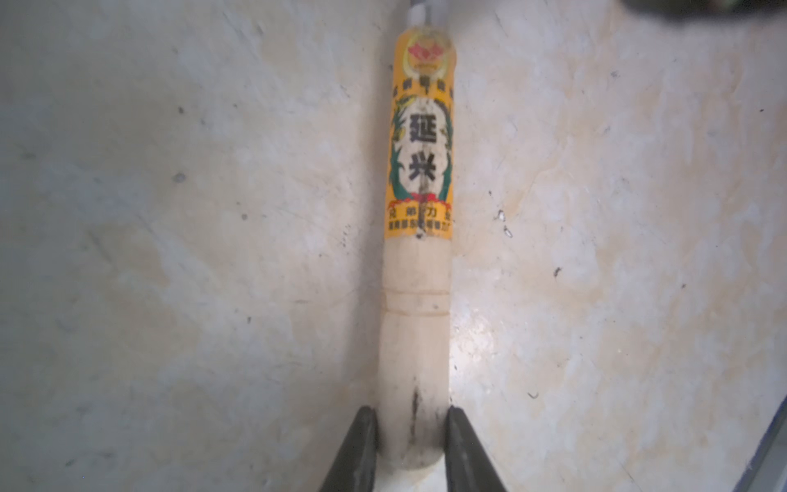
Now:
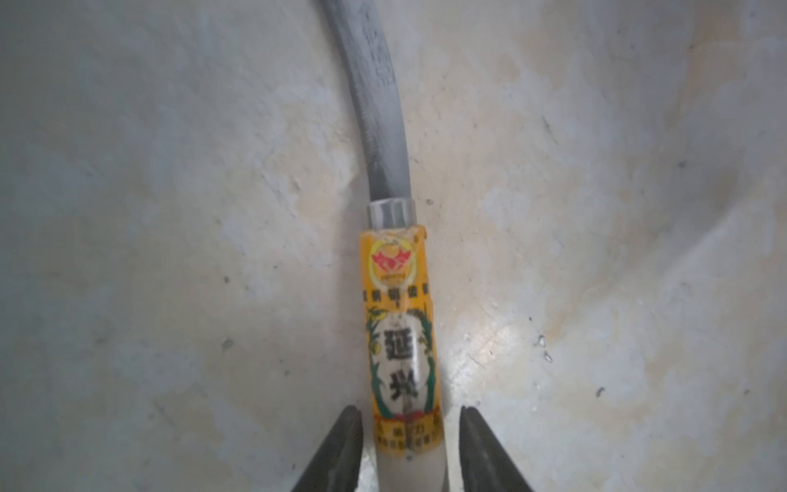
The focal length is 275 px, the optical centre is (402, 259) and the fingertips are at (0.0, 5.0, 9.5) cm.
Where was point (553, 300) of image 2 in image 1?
[510, 178]
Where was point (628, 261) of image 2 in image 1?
[575, 152]
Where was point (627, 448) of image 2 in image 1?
[585, 330]
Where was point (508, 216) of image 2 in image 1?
[466, 93]
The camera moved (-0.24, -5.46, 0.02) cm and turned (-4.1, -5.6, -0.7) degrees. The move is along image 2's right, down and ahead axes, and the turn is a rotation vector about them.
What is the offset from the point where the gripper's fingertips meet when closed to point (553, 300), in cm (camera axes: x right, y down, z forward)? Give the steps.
In image 1: (510, 178)
Lens distortion: small
With the camera's turn undone = (510, 178) rotated by (4.1, 5.6, 0.7) degrees = (547, 153)
Shift in y = 153 - 300 = -147 px
Pixels from centre = 153 - 259 = -106 px
Depth = (focal length × move down - pixels from centre × move ahead) / shift = (275 × (-5.46) - (-106) × 0.02) / (-147) = (-1501.5 - (-2.12)) / (-147) = -1499.38 / (-147) = 10.2 cm
Right of the camera = (x - centre x) × depth / focal length = (553 - 402) × 10.2 / 275 = 5.6 cm
Down from the camera = (y - centre y) × depth / focal length = (300 - 259) × 10.2 / 275 = 1.5 cm
From the fingertips = (right, down, depth) - fingertips = (5.6, 1.5, 10.2) - (0.0, 5.0, 9.5) = (5.6, -3.5, 0.7) cm
Between the fingers? no
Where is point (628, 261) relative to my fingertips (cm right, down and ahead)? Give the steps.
In image 1: (575, 152)
Lens distortion: small
With the camera's turn undone = (575, 152) rotated by (4.1, 5.6, 0.7) degrees = (623, 122)
Shift in y = 122 - 261 = -139 px
Pixels from centre = 122 - 259 = -137 px
Depth = (focal length × move down - pixels from centre × move ahead) / shift = (275 × (-5.46) - (-137) × 0.02) / (-139) = (-1501.5 - (-2.74)) / (-139) = -1498.76 / (-139) = 10.8 cm
Right of the camera = (x - centre x) × depth / focal length = (628 - 402) × 10.8 / 275 = 8.9 cm
Down from the camera = (y - centre y) × depth / focal length = (261 - 259) × 10.8 / 275 = 0.1 cm
From the fingertips = (right, down, depth) - fingertips = (8.9, 0.1, 10.8) - (0.0, 5.0, 9.5) = (8.9, -4.9, 1.3) cm
Between the fingers? no
